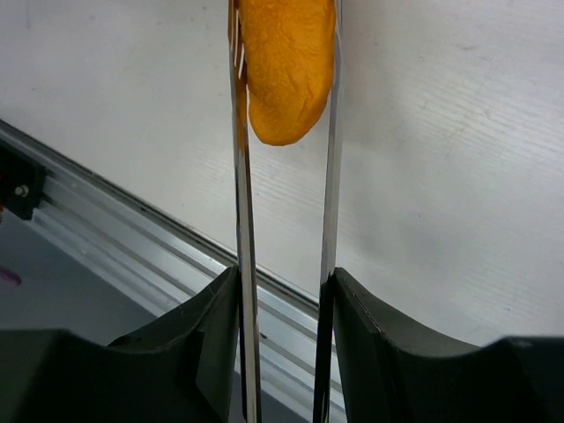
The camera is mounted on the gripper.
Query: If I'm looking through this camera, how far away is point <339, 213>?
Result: ~27.6 cm
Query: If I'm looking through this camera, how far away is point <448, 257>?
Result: ~25.0 cm
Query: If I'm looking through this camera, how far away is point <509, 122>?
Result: ~22.6 cm
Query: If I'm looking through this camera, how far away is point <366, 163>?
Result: ~26.4 cm
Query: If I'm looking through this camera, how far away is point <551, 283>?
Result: ~22.8 cm
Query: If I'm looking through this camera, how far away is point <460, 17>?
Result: ~22.9 cm
